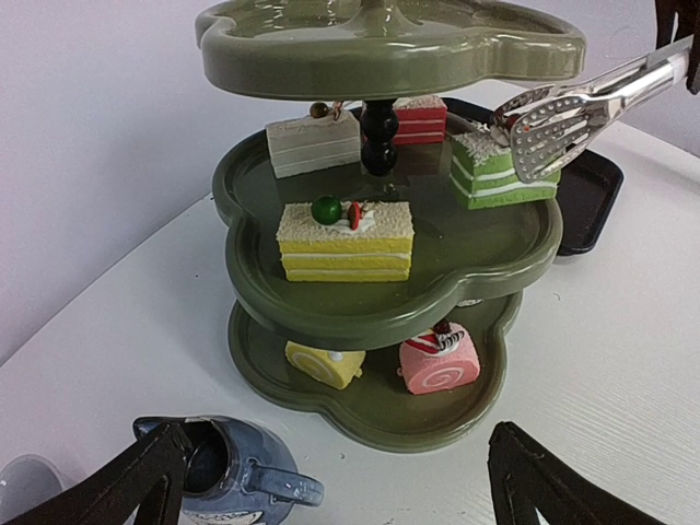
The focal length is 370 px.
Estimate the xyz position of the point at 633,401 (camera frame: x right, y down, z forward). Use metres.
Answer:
(0.257, 0.127, 0.240)

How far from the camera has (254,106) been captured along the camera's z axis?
1.744 ft

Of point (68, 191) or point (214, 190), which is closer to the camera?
point (214, 190)

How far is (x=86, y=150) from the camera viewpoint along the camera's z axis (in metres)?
0.360

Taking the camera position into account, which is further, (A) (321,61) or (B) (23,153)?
(B) (23,153)

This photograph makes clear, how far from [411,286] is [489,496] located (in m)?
0.175

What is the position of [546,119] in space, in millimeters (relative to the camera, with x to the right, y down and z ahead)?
(110, -73, 170)

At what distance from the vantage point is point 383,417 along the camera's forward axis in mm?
267

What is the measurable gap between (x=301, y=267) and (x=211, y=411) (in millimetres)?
183

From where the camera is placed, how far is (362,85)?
103mm

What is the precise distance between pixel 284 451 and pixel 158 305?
223 mm

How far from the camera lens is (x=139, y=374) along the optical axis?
0.319 meters

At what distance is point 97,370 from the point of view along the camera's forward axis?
32.4cm

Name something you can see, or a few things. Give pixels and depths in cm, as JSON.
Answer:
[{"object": "stand", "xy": [383, 410], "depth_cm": 27.1}, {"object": "blue jug", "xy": [235, 481], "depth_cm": 18.0}]

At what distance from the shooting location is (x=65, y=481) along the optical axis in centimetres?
16.0

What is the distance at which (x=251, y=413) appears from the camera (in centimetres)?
28.6

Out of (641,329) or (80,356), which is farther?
(80,356)

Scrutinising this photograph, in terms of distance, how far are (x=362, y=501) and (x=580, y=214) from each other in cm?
40.2
